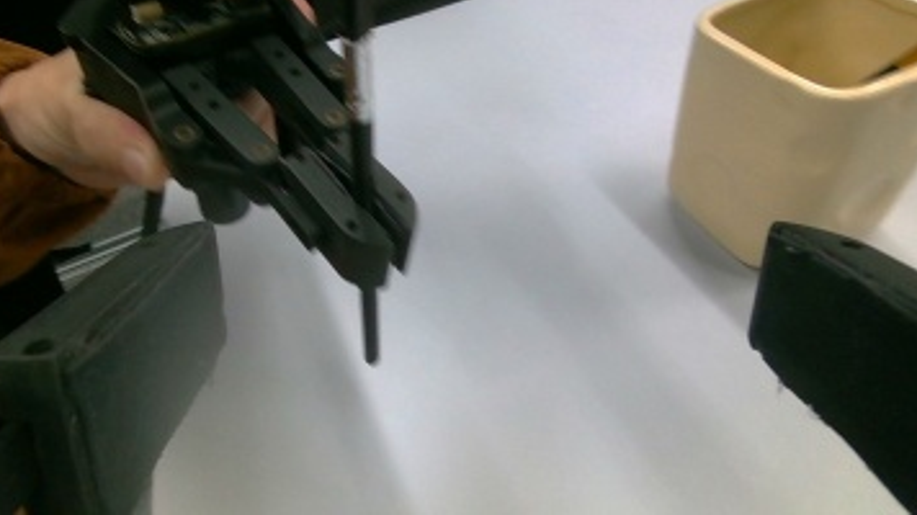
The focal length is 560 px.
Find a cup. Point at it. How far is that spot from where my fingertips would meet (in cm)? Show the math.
Where the fingertips would meet: at (478, 237), depth ≈ 11.2 cm
Cup: at (804, 132), depth ≈ 21.2 cm
Ahead = object depth - fingertip depth = 21.2 - 11.2 = 10.0 cm
Right of the fingertips ≈ 13.3 cm
Down from the fingertips ≈ -3.4 cm
Total distance = sqrt(ahead^2 + right^2 + down^2) = sqrt(10.0^2 + 13.3^2 + (-3.4)^2) = 17.0 cm
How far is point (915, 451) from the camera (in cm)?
6.4
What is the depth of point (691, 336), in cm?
26.1
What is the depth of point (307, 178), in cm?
15.4
